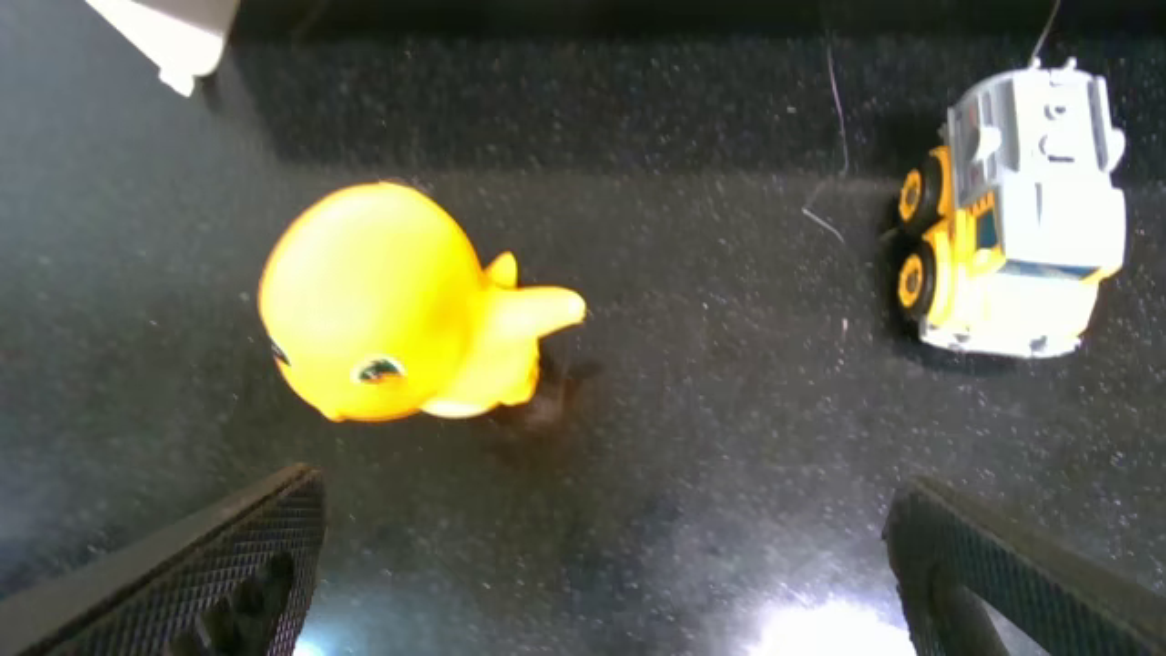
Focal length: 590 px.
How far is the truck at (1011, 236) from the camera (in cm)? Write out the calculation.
True span ~ 11.2 cm
Edges: (1011, 71), (1011, 356)
Span in pixels = 356 - 71 = 285 px
Distance from the camera = focal length * true span / span in pixels = 590 * 11.2 / 285 = 23.2 cm
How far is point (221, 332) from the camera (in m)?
0.32
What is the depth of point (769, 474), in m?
0.26
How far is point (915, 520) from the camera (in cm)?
9.3
